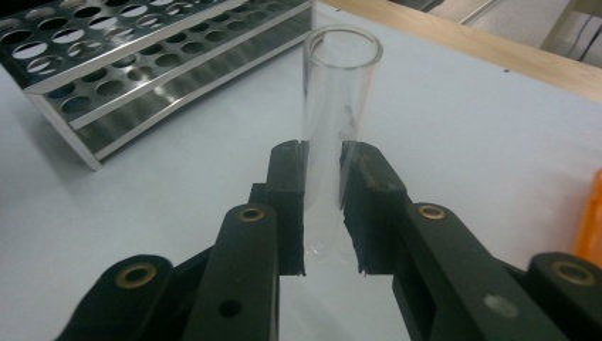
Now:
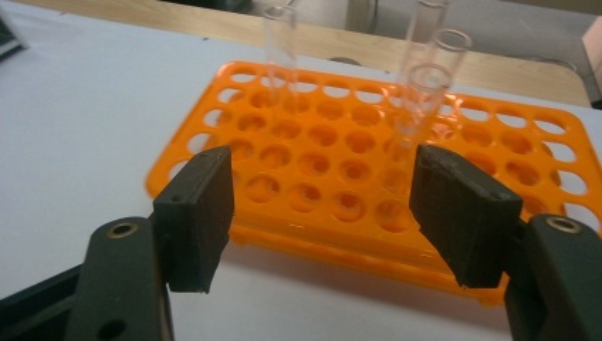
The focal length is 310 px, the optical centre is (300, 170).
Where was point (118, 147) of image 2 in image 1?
[433, 184]
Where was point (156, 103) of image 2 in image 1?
[466, 139]
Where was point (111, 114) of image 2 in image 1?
[414, 139]
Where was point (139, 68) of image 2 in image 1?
[434, 90]
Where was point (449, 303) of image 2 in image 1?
out of view
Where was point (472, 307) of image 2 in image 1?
out of view
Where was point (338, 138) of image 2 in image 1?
out of view
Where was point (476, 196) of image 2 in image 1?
on the gripper
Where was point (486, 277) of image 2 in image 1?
on the gripper
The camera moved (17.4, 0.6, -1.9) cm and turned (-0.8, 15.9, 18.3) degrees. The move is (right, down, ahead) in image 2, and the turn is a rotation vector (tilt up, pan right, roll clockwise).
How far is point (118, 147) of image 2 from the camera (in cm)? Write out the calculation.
Same point in image 1: (433, 184)
Lens distortion: small
With the camera's turn undone = (433, 184) rotated by (0.8, -15.9, -18.3) degrees = (338, 153)
Shift in x = 338 − 118 = 220 px
Pixels from centre = 338 − 300 = 38 px
Depth = (focal length × move right − pixels from centre × move ahead) / shift = (310 × 17.4 − 38 × (-1.9)) / 220 = (5394 − (-72.2)) / 220 = 5466.2 / 220 = 24.8 cm
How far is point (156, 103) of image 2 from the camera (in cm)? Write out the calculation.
Same point in image 1: (466, 139)
Lens distortion: small
With the camera's turn undone = (466, 139) rotated by (0.8, -15.9, -18.3) degrees = (352, 105)
Shift in x = 352 − 156 = 196 px
Pixels from centre = 352 − 300 = 52 px
Depth = (focal length × move right − pixels from centre × move ahead) / shift = (310 × 17.4 − 52 × (-1.9)) / 196 = (5394 − (-98.8)) / 196 = 5492.8 / 196 = 28.0 cm
